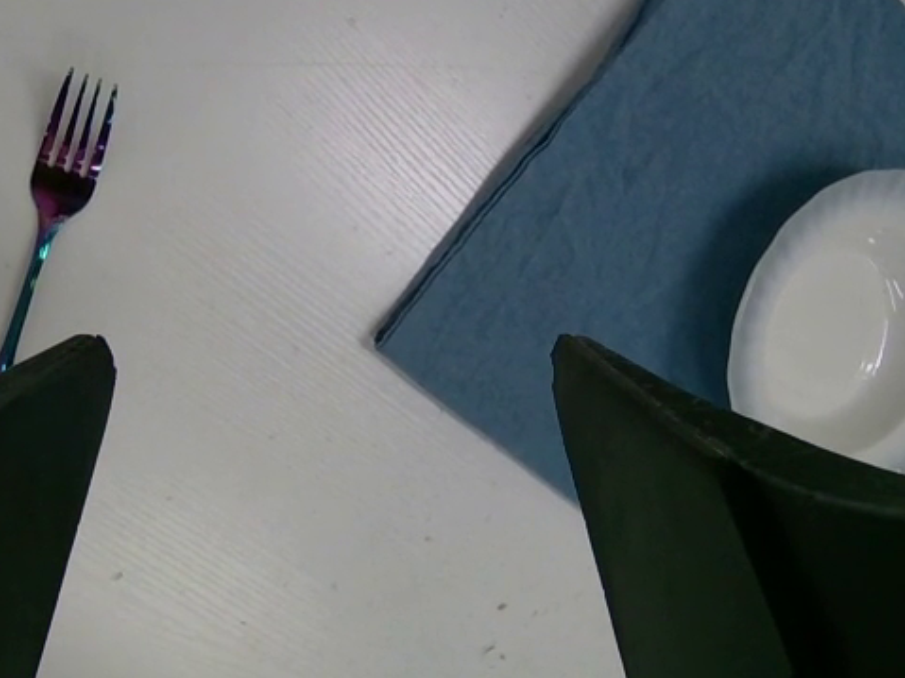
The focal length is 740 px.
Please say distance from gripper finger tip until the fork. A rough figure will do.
about 22cm
